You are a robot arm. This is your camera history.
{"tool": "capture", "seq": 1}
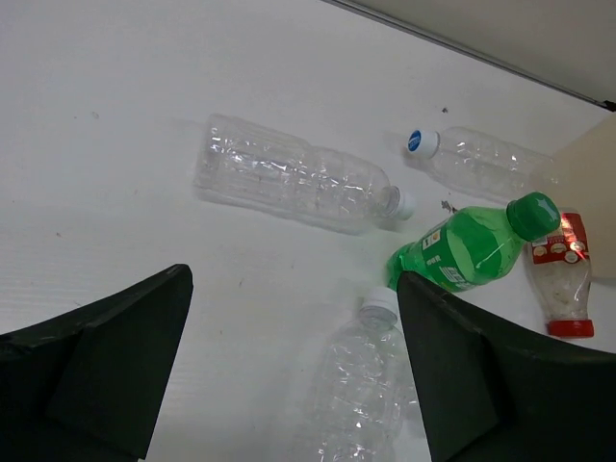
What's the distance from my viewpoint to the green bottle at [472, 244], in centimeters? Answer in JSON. {"value_cm": 27.8}
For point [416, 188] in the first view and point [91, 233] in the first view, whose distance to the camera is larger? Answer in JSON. {"value": "point [416, 188] in the first view"}
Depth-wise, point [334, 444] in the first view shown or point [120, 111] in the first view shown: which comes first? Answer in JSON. {"value": "point [334, 444] in the first view shown"}
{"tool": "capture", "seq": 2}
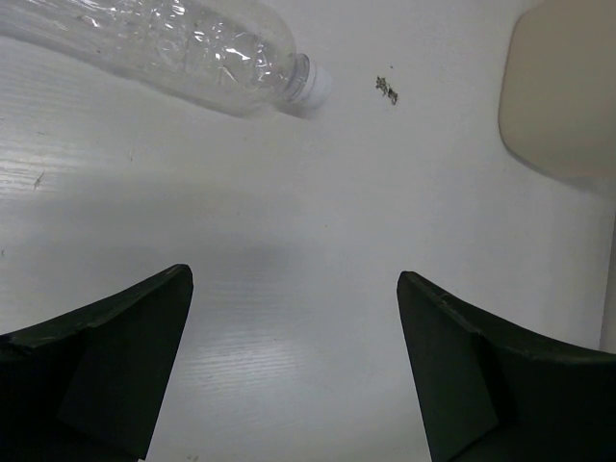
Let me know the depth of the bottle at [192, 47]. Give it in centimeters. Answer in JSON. {"value_cm": 21.8}
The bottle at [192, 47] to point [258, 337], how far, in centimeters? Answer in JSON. {"value_cm": 20.3}
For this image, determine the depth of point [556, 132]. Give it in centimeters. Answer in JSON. {"value_cm": 38.6}
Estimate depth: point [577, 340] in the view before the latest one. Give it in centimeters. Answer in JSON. {"value_cm": 44.4}
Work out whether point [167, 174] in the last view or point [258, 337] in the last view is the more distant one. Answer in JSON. {"value": "point [258, 337] in the last view"}
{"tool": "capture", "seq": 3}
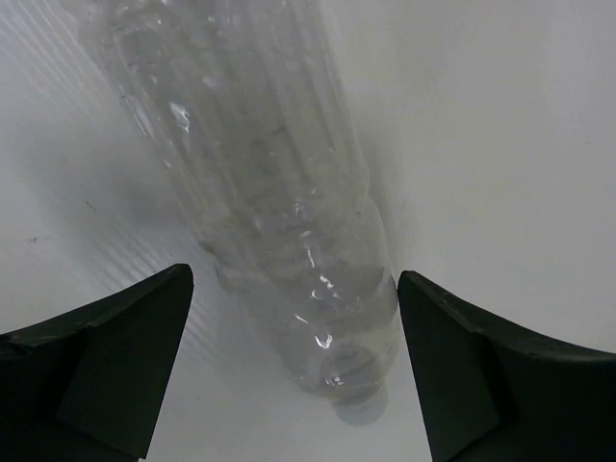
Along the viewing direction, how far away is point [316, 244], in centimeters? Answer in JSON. {"value_cm": 17.7}
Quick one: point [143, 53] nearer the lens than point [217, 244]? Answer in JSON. {"value": true}
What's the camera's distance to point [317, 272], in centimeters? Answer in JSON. {"value_cm": 18.3}
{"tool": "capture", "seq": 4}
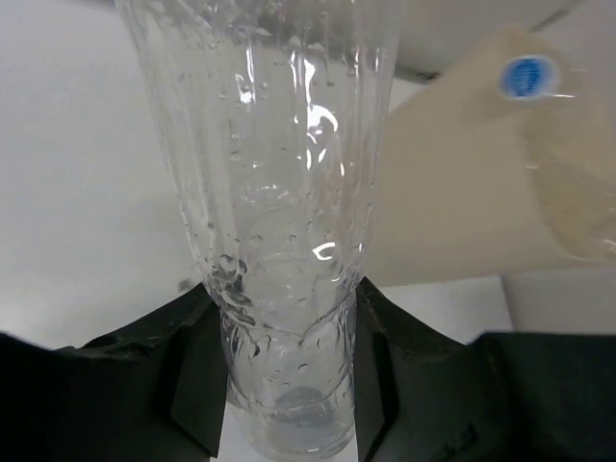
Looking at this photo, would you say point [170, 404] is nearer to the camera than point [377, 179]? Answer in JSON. {"value": true}
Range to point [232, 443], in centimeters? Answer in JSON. {"value_cm": 36.4}
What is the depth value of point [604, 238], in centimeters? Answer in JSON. {"value_cm": 34.5}
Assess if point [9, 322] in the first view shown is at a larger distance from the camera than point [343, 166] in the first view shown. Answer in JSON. {"value": false}
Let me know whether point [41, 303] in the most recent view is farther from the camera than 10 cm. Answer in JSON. {"value": true}
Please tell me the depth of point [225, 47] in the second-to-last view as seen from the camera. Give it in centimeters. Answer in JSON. {"value_cm": 13.5}
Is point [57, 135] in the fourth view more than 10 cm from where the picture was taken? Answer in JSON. {"value": true}
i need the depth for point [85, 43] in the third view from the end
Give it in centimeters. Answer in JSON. {"value_cm": 21.4}
